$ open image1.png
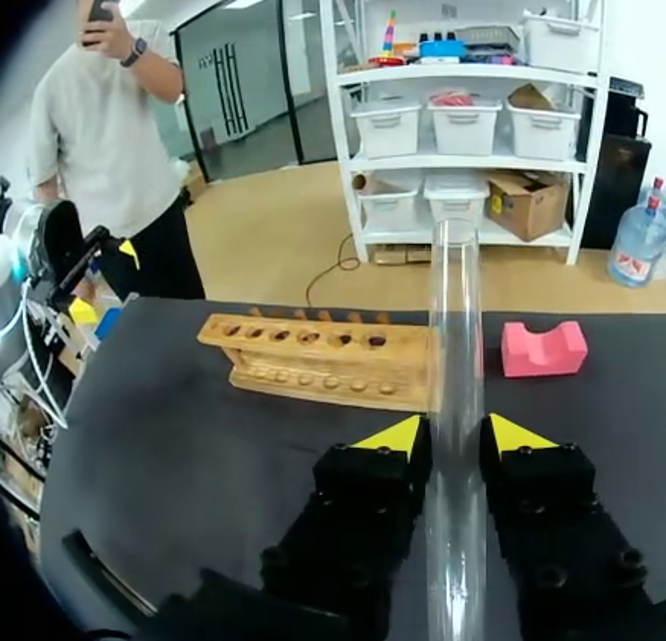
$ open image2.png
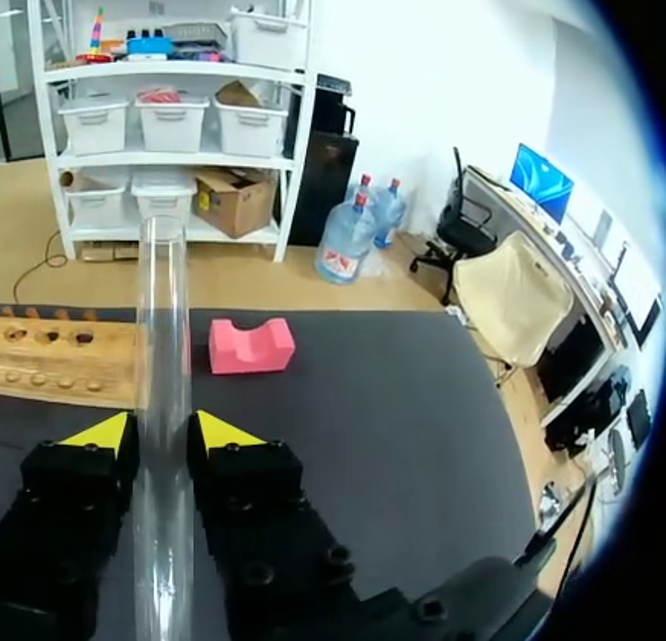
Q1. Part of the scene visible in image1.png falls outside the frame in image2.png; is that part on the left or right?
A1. left

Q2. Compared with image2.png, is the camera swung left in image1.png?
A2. yes

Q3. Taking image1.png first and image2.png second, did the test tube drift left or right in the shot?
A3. left

